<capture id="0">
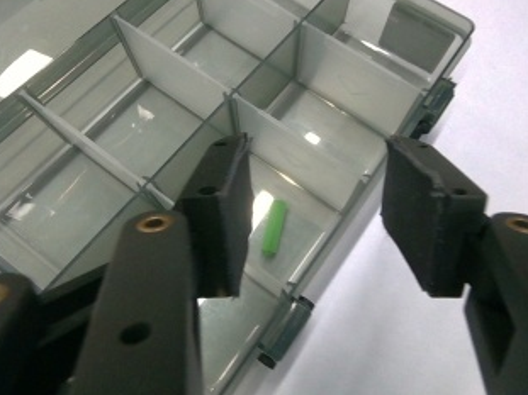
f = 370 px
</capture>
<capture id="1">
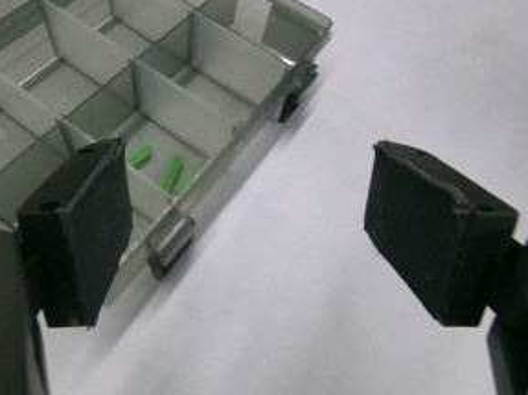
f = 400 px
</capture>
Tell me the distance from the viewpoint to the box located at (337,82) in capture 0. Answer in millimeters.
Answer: Looks like 176 millimeters.
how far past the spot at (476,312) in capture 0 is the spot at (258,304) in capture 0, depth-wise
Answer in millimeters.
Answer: Close to 85 millimeters.
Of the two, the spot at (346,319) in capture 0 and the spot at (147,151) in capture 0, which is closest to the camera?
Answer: Looks like the spot at (346,319) in capture 0.
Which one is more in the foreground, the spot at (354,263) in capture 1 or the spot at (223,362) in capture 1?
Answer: The spot at (223,362) in capture 1 is nearer.
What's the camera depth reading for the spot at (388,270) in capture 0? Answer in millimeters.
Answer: It's about 162 millimeters away.
